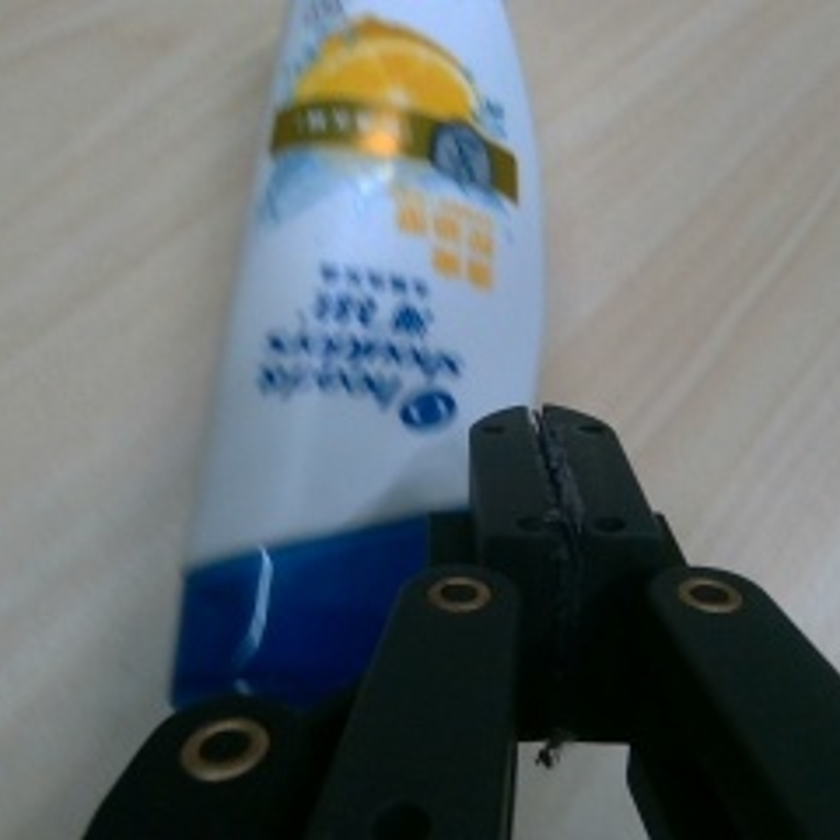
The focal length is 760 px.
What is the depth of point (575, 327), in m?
0.176
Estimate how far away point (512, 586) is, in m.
0.073
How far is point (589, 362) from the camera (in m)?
0.173
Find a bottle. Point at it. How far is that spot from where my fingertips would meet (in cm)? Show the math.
Where the fingertips would meet: pixel (533, 470), depth ≈ 11.4 cm
Bottle: pixel (383, 337), depth ≈ 13.7 cm
Ahead = object depth - fingertip depth = 13.7 - 11.4 = 2.3 cm
Right of the fingertips ≈ -2.5 cm
Down from the fingertips ≈ -2.2 cm
Straight-line distance = √(ahead² + right² + down²) = √(2.3² + (-2.5)² + (-2.2)²) = 4.0 cm
